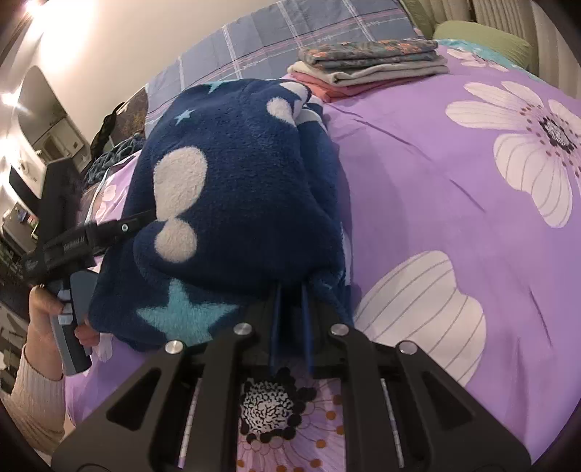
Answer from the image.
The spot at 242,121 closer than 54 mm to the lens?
No
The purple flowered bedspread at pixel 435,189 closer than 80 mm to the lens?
No
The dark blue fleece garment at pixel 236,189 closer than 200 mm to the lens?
Yes
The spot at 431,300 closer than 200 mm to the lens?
Yes
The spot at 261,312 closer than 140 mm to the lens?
Yes
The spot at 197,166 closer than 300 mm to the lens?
Yes
